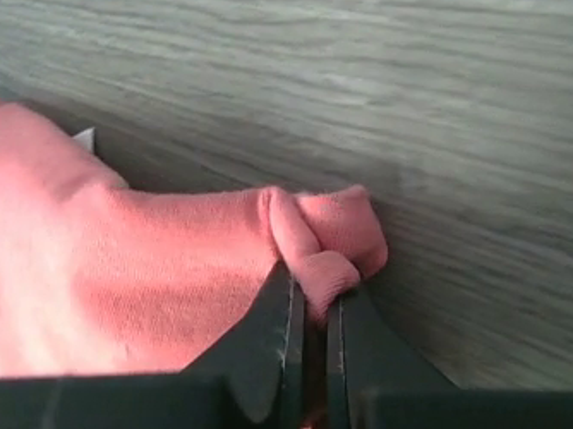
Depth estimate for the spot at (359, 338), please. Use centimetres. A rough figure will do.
I'd say 10 cm.

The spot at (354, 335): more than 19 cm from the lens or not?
no

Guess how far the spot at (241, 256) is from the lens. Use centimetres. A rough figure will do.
Approximately 14 cm.

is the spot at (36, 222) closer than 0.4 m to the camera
yes

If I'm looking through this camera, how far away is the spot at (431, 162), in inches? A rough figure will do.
5 in.

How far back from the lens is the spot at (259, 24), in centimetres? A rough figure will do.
Maybe 15 cm.

